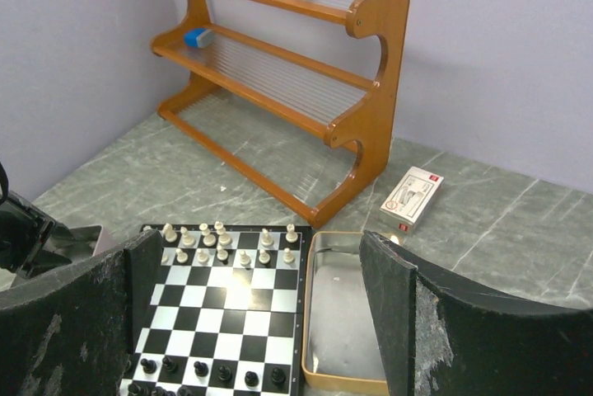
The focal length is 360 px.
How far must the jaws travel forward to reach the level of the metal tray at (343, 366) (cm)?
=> 3.6 cm
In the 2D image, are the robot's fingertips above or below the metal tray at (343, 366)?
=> above
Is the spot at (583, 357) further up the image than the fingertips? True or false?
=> false
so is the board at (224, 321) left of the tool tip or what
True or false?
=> true
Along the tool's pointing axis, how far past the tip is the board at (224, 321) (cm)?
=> 9.3 cm
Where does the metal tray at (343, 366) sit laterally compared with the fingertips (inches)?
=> right by 3.5 in
